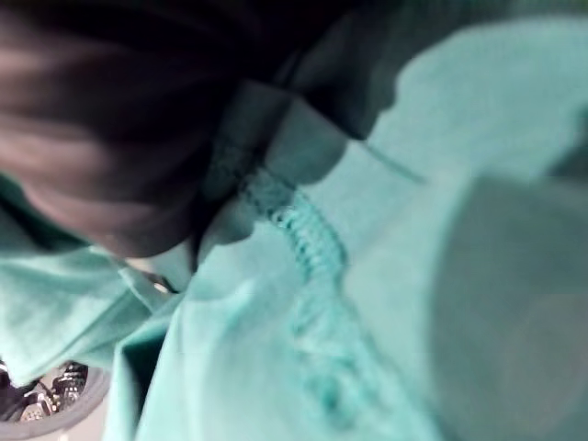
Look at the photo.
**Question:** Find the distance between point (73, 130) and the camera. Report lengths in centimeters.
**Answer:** approximately 6.6 cm

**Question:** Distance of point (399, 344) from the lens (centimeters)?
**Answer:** approximately 5.9 cm

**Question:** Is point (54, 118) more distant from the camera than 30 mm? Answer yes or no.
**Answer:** yes

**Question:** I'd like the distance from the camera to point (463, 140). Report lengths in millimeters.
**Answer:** approximately 74 mm

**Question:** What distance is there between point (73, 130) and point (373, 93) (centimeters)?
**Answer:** approximately 7.7 cm

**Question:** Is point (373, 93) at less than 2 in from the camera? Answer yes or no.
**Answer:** no

